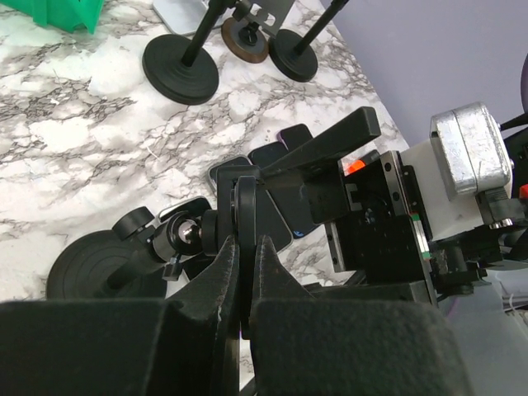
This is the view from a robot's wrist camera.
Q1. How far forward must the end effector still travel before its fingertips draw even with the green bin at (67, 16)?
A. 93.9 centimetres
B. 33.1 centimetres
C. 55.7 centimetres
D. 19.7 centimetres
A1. B.

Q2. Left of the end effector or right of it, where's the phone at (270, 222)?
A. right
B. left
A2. A.

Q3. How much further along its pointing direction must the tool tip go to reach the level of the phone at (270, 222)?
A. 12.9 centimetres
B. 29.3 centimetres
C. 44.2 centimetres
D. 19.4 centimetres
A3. D.

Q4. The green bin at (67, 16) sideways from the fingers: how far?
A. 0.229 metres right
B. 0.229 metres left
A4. B.

